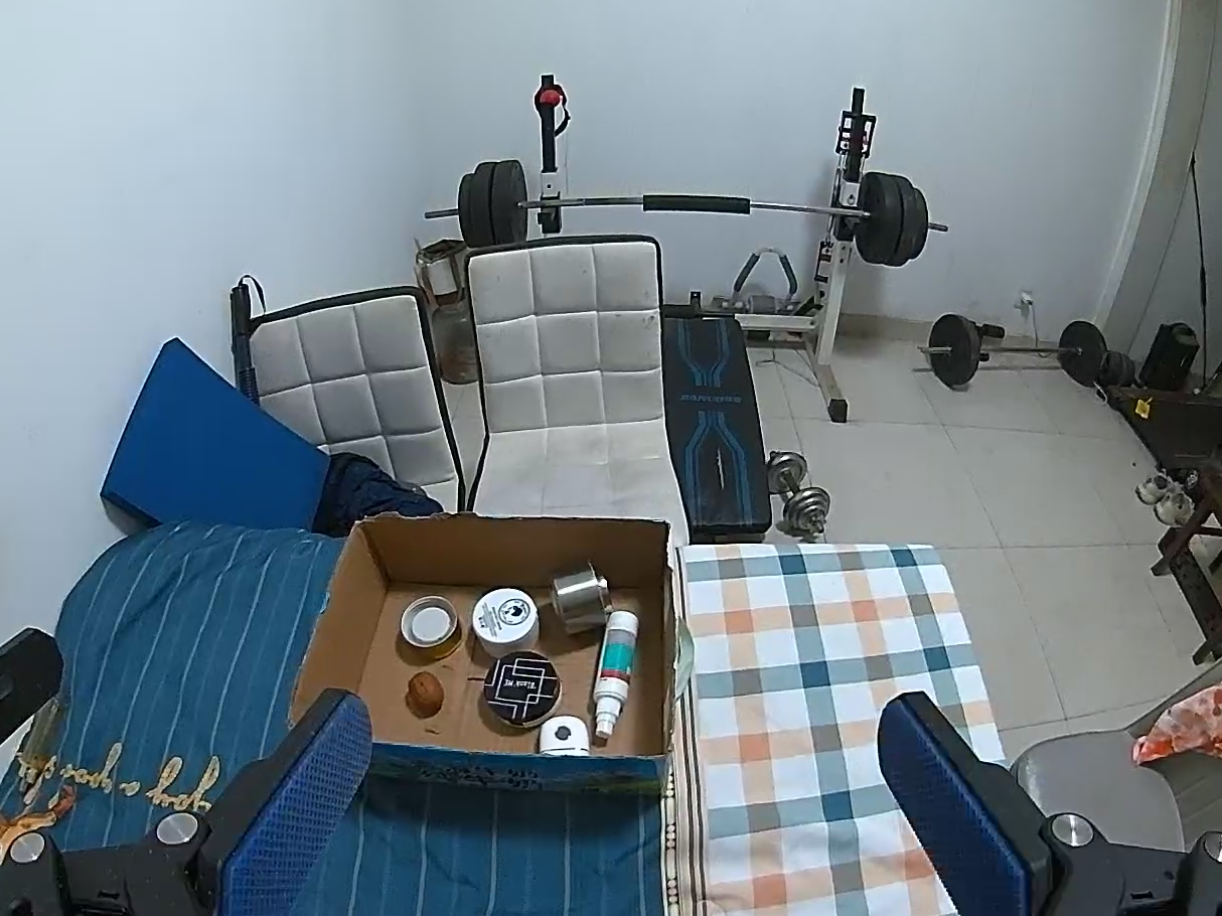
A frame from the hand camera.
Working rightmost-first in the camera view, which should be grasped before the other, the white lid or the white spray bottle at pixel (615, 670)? The white spray bottle.
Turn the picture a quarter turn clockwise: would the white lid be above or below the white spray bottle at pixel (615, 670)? Above.
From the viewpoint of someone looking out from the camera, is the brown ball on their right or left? Left.
